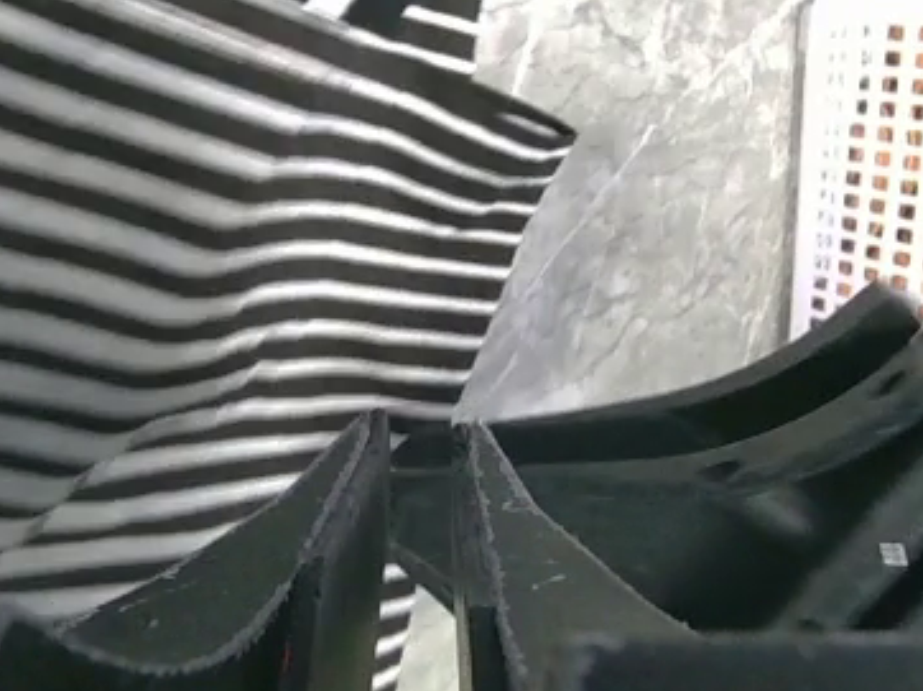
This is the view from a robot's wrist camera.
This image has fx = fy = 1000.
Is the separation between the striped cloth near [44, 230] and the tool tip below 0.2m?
yes
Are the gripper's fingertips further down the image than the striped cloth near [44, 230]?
yes
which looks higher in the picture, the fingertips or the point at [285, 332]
the point at [285, 332]
